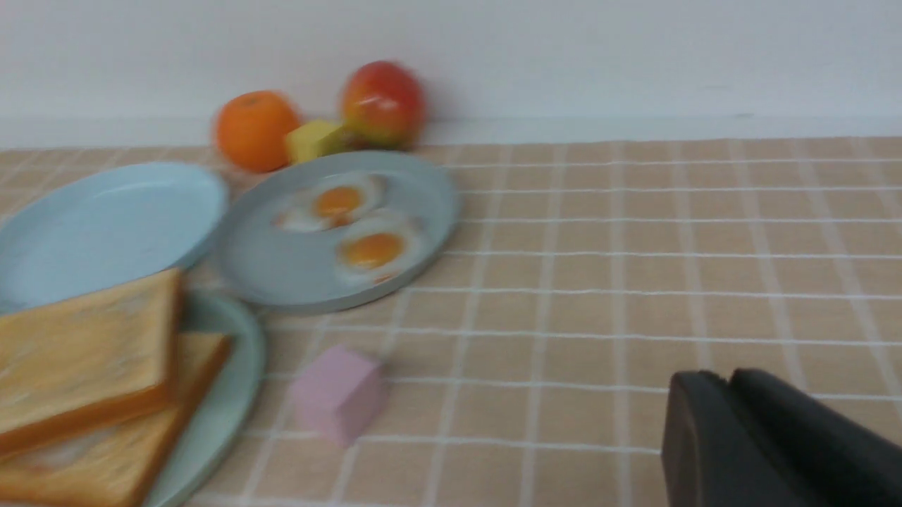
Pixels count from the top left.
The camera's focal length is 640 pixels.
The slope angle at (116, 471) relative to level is 2°.
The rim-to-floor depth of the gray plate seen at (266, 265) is 1.5 cm.
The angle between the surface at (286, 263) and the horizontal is 1°.
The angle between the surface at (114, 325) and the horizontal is 3°.
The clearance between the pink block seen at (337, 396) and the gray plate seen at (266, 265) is 6.2 cm.
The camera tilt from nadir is 51°.
